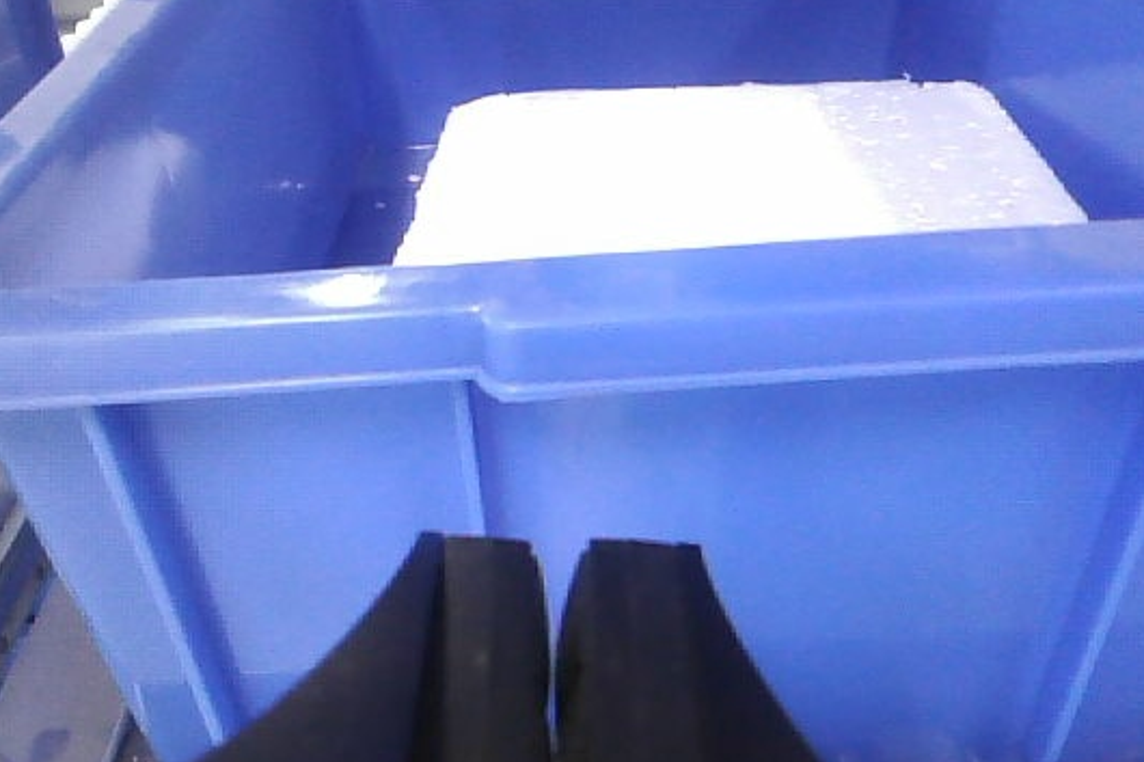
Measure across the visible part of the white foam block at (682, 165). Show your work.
Real span ≈ 23.5 cm
Endpoints: (423, 182), (1028, 144)
Span in the image = √((1028 − 423)² + (182 − 144)²) = 606 px
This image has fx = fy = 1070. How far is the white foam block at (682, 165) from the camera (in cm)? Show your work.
Distance from the camera = focal length × real span ÷ span in the image = 1070 × 23.5 ÷ 606 = 41.5 cm
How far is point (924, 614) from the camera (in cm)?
24.4
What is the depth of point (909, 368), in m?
0.172
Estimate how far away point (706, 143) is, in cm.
43.5
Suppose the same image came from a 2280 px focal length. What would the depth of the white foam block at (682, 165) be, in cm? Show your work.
Distance from the camera = focal length × real span ÷ span in the image = 2280 × 23.5 ÷ 606 = 88.4 cm
